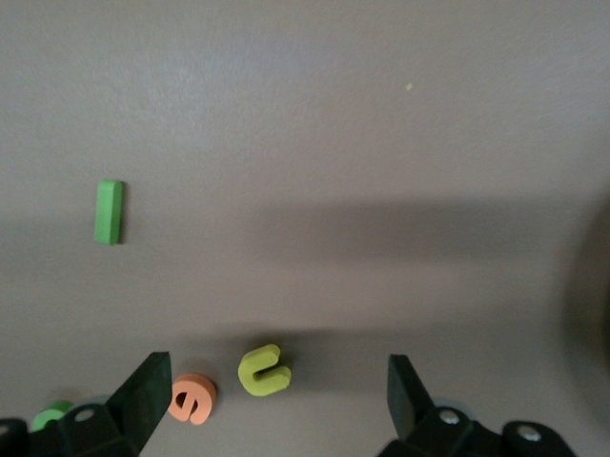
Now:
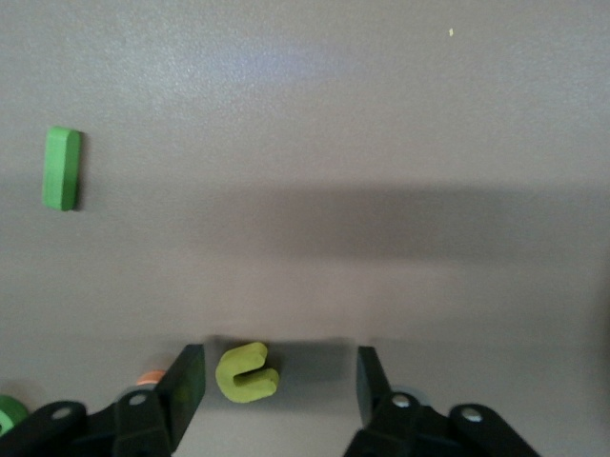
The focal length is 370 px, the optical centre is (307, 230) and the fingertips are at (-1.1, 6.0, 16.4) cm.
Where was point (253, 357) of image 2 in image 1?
[268, 356]
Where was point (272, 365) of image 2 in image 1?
[284, 362]
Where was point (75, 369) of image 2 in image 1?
[121, 375]
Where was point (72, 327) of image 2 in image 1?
[118, 339]
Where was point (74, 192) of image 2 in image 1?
[119, 229]
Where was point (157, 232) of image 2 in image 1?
[186, 257]
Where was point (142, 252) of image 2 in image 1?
[173, 275]
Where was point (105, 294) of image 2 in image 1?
[144, 311]
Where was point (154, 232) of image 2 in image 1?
[183, 257]
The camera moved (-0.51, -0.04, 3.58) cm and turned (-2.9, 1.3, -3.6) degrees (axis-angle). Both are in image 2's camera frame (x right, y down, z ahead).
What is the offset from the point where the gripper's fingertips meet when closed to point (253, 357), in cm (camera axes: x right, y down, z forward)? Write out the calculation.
Match in image 1: (268, 356)
Lens distortion: small
Without the rotation = (268, 356) rotated by (2.9, -1.3, 3.6) degrees = (253, 333)
Shift in y = 333 − 357 = -24 px
Pixels from centre = 333 − 230 = 103 px
Depth = (focal length × move down − pixels from centre × move ahead) ÷ shift = (370 × (-0.04) − 103 × 3.58) ÷ (-24) = (-14.8 − 368.74) ÷ (-24) = -383.54 ÷ (-24) = 16.0 cm
Right of the camera = (x − centre x) × depth ÷ focal length = (253 − 307) × 16.0 ÷ 370 = -2.3 cm
Down from the camera = (y − centre y) × depth ÷ focal length = (357 − 230) × 16.0 ÷ 370 = 5.5 cm
From the fingertips = (right, down, depth) − fingertips = (-2.3, 5.5, 16.0) − (-1.1, 6.0, 16.4) = (-1.2, -0.5, -0.4) cm
Would closing now pinch that exact spot? yes
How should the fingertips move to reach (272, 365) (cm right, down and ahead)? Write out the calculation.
Match in image 1: (284, 362)
Lens distortion: small
Without the rotation = (284, 362) rotated by (2.9, -1.3, 3.6) degrees = (268, 340)
Shift in y = 340 − 365 = -25 px
Pixels from centre = 340 − 230 = 110 px
Depth = (focal length × move down − pixels from centre × move ahead) ÷ shift = (370 × (-0.04) − 110 × 3.58) ÷ (-25) = (-14.8 − 393.8) ÷ (-25) = -408.6 ÷ (-25) = 16.3 cm
Right of the camera = (x − centre x) × depth ÷ focal length = (272 − 307) × 16.3 ÷ 370 = -1.5 cm
Down from the camera = (y − centre y) × depth ÷ focal length = (365 − 230) × 16.3 ÷ 370 = 5.9 cm
From the fingertips = (right, down, depth) − fingertips = (-1.5, 5.9, 16.3) − (-1.1, 6.0, 16.4) = (-0.4, -0.1, -0.1) cm
Would closing now pinch that exact spot? yes
